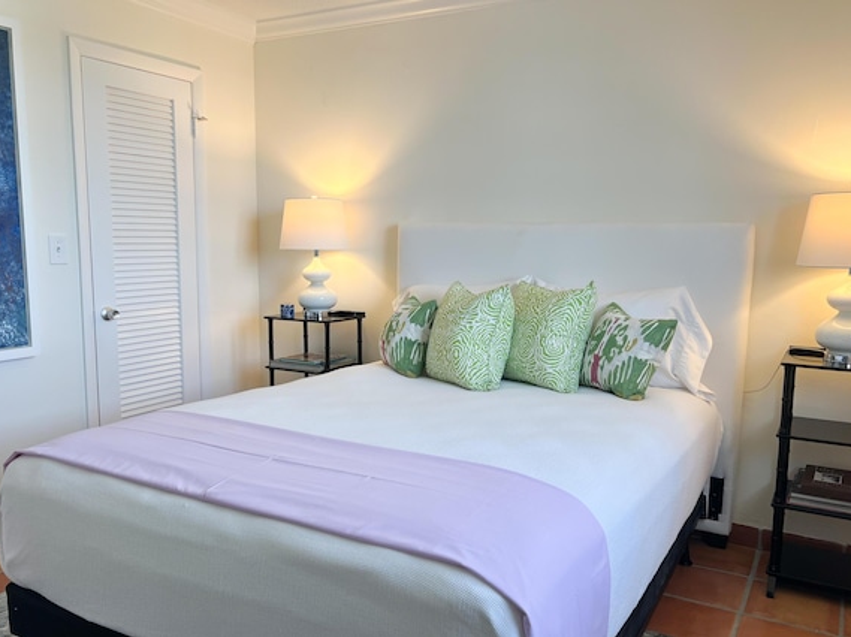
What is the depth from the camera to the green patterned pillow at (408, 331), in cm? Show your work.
Edges: (413, 295), (398, 373)
Real size parallel to the image plane ≈ 33.8 cm
Size in the image = √((413 − 398)² + (373 − 295)²) = 79 px
Focal length ≈ 680 px
Distance = focal length × real size ÷ size in the image = 680 × 33.8 ÷ 79 = 290.9 cm
